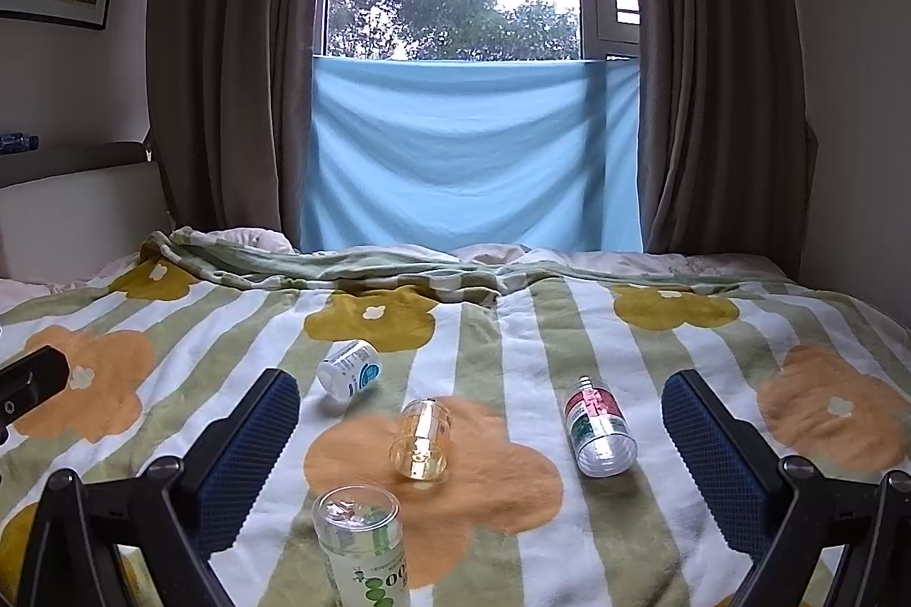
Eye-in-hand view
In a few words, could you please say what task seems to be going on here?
Picking up containers from a bed
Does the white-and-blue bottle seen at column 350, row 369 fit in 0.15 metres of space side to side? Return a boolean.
True
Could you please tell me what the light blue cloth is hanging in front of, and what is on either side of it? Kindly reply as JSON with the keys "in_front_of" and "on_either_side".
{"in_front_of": "window", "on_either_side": "dark curtains"}
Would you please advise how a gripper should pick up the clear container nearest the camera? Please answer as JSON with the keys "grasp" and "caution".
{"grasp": "close the jaws gently around its sides", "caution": "it looks like thin, smooth plastic, so avoid squeezing hard or letting it slip"}
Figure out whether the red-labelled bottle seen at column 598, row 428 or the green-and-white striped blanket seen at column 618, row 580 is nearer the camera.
The green-and-white striped blanket, it seems.
